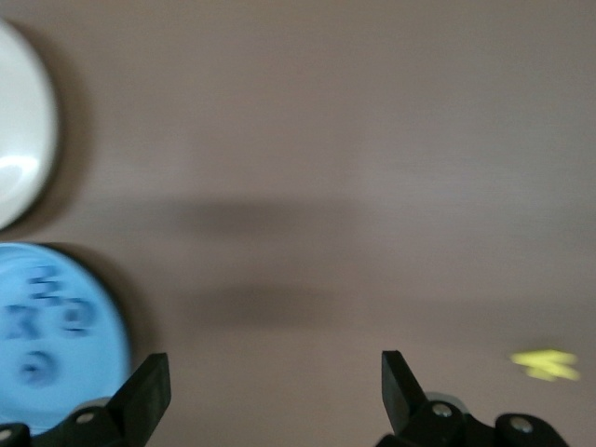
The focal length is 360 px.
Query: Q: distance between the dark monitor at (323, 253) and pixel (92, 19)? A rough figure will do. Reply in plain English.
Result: I can't find the dark monitor in this picture.
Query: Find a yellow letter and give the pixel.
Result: (545, 365)
